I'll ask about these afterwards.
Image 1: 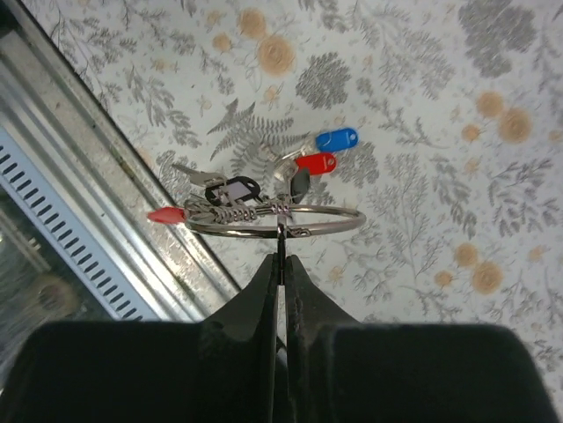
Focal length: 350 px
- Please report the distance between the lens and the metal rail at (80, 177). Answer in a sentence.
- It's 36.7 cm away.
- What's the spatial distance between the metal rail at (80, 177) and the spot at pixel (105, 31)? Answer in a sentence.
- They're about 15.4 cm apart.
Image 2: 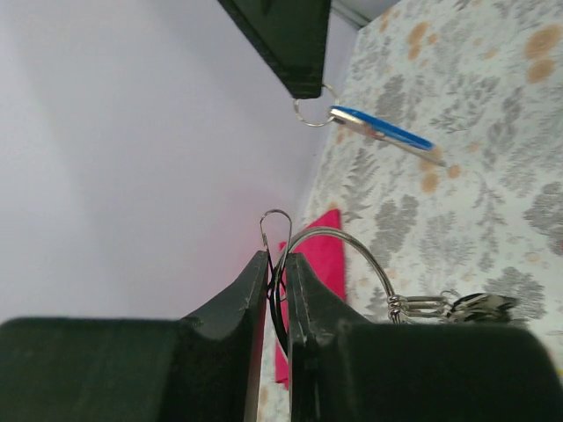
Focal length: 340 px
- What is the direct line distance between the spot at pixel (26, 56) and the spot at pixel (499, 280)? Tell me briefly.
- 79.7 cm
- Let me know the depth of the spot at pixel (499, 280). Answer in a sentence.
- I'd say 36.0 cm.
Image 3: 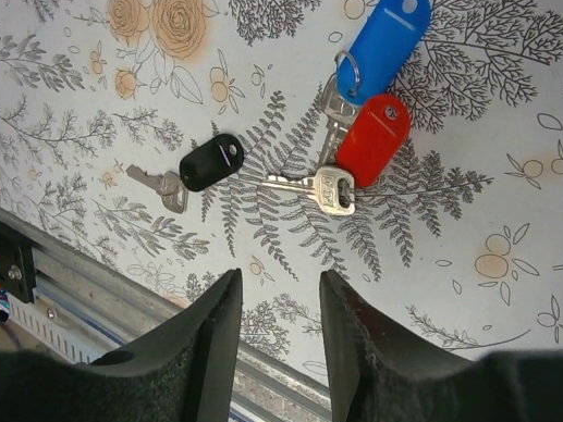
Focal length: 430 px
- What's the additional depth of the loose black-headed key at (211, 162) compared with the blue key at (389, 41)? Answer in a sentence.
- The loose black-headed key at (211, 162) sits 7.1 cm further back.
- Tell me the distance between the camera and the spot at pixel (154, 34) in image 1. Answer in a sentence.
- I'd estimate 35.8 cm.
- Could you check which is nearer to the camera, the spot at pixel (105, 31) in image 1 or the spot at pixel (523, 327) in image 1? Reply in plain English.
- The spot at pixel (105, 31) in image 1, by the look of it.
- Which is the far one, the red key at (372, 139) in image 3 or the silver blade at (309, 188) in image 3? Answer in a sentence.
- I think the silver blade.
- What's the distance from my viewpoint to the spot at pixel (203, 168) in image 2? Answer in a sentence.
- The camera is 73.0 cm from the spot at pixel (203, 168) in image 2.
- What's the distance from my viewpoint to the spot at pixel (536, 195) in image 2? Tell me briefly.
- Roughly 35.2 cm from the viewpoint.
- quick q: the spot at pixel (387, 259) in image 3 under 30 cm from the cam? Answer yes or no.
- Yes
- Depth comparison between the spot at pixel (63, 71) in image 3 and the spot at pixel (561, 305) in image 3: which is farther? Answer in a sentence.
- The spot at pixel (63, 71) in image 3 is more distant.
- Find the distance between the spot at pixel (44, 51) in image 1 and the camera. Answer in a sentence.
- The camera is 35.1 cm from the spot at pixel (44, 51) in image 1.
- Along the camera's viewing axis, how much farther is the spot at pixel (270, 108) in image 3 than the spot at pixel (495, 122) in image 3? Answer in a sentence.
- It's 5.0 cm deeper.
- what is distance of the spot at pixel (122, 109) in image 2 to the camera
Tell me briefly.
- Around 65.9 cm.
